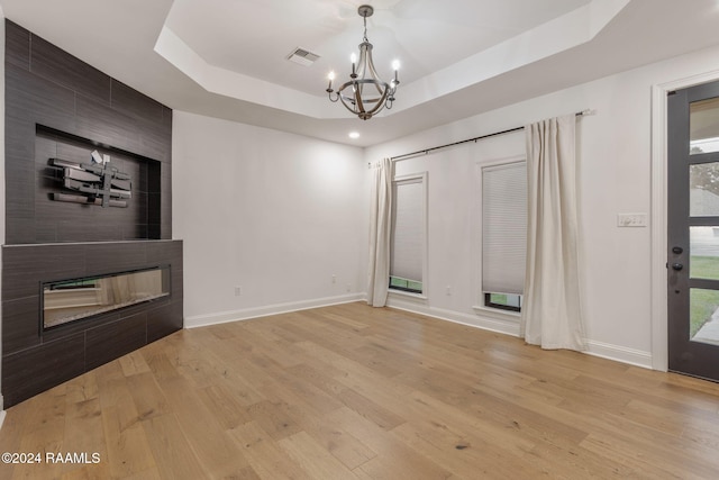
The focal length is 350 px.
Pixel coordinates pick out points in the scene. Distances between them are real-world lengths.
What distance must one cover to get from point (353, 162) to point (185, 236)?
3.04m

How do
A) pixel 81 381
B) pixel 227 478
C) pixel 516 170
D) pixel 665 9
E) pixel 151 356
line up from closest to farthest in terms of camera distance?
1. pixel 227 478
2. pixel 665 9
3. pixel 81 381
4. pixel 151 356
5. pixel 516 170

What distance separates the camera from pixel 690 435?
82.4 inches

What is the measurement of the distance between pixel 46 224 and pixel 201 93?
197 centimetres

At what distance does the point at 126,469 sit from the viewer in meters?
1.78

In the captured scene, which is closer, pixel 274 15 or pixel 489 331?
pixel 274 15

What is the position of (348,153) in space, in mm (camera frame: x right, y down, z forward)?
(-189, -1529, 6117)

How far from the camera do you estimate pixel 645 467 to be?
1810 mm

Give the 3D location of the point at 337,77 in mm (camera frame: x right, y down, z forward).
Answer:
(-257, -1914, 4066)

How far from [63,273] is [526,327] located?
4.48 meters

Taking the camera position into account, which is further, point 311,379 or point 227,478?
point 311,379

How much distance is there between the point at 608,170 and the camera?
3416 mm

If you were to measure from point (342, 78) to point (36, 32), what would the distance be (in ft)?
8.88

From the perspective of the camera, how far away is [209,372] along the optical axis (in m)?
3.03

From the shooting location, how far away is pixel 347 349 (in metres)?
3.67

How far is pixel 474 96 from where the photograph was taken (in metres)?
3.92

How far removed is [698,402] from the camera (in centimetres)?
250

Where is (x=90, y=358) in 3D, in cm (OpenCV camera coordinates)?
(-239, 105, 307)

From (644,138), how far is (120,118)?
201 inches

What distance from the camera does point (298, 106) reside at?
452 centimetres

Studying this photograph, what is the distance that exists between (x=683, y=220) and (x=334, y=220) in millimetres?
4384

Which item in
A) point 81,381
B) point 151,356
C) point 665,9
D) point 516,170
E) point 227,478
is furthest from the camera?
point 516,170
